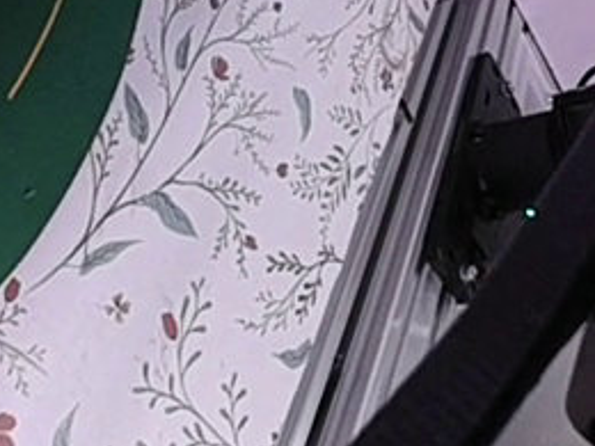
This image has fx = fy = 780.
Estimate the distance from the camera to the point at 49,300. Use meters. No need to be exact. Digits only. 0.25
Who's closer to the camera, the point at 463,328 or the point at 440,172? point at 463,328
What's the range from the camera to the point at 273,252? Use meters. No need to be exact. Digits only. 0.35
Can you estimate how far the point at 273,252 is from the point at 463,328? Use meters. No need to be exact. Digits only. 0.28
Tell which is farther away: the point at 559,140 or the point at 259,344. point at 559,140
